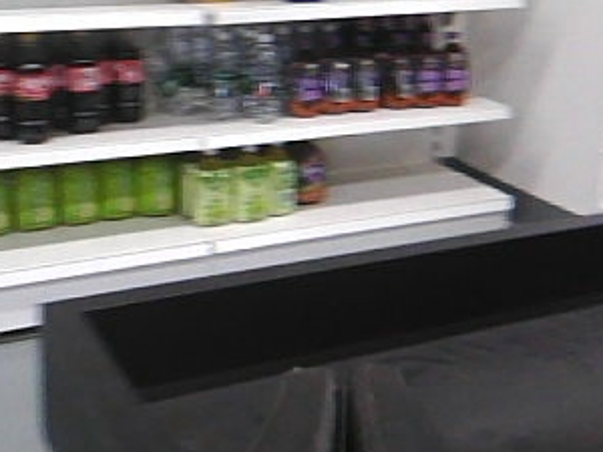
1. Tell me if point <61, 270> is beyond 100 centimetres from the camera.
Yes.
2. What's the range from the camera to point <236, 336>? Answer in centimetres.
The camera is 73.4 centimetres from point <236, 336>.
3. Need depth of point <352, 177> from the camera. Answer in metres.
Point <352, 177> sits about 2.953 metres away.
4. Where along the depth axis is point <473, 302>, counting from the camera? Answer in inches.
It's roughly 32.5 inches from the lens.
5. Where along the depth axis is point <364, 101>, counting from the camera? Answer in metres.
I'd estimate 2.619 metres.
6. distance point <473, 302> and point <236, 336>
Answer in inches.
That's roughly 8.4 inches.
